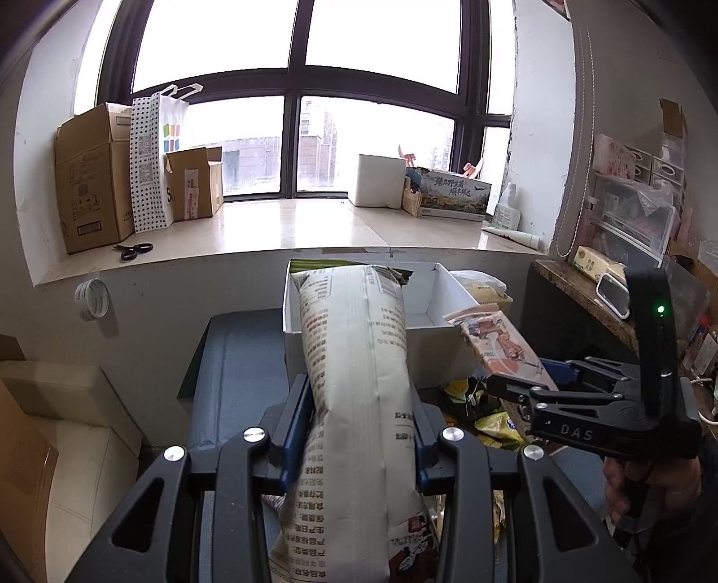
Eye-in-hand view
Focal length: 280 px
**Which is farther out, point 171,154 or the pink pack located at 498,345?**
My answer is point 171,154.

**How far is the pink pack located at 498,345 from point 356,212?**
About 67.1 cm.

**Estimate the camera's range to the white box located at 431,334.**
Roughly 34.2 cm from the viewpoint.

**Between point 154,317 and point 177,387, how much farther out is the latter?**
Close to 11.3 cm.

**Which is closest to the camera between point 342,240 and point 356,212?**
Point 342,240 sits closer.

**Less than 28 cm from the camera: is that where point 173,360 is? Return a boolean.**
false

